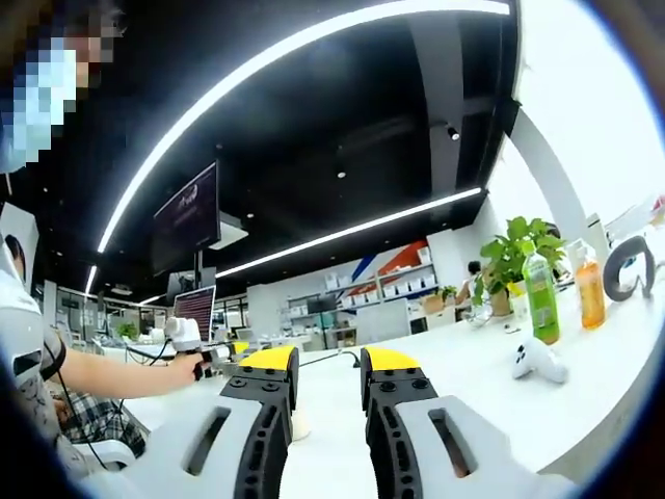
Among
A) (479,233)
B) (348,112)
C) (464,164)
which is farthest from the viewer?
(479,233)

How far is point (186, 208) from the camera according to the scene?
79.8 centimetres

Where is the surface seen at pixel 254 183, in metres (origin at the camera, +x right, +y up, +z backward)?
(-1.080, 0.917, -2.875)

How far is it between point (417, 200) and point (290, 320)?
13.672 ft

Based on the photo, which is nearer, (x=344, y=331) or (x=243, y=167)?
(x=243, y=167)

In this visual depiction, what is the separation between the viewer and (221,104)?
1639 mm

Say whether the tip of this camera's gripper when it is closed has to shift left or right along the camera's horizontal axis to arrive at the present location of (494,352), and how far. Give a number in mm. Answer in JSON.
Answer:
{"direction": "right", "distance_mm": 356}

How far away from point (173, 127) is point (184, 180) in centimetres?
125.7

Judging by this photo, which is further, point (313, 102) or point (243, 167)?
point (243, 167)

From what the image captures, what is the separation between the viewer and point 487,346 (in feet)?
1.342

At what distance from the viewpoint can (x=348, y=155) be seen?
2720 millimetres

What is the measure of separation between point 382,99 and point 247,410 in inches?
102.15

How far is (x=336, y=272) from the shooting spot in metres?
5.917

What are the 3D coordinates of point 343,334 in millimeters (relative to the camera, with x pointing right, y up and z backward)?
(327, -2173, -5236)

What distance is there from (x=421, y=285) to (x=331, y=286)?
2.289m

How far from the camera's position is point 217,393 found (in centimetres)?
44.2

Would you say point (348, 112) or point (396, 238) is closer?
point (348, 112)

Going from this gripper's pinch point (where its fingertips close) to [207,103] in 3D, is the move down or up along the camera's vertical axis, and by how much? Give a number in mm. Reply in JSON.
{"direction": "up", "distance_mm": 1171}

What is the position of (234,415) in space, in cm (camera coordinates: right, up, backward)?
(-2.8, -4.9, -4.6)

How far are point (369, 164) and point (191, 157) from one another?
239.4 centimetres

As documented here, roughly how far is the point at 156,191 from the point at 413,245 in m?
5.571

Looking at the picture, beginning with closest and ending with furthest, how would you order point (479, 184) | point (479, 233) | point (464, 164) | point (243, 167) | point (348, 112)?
point (348, 112)
point (243, 167)
point (464, 164)
point (479, 184)
point (479, 233)

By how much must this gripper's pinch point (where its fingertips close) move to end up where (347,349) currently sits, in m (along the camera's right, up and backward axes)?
(0.085, -0.516, -1.009)

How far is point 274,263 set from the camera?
5.351 meters

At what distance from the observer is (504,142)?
221.3 cm

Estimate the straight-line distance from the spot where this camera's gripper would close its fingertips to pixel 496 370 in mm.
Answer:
351

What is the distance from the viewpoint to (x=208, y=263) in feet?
14.821
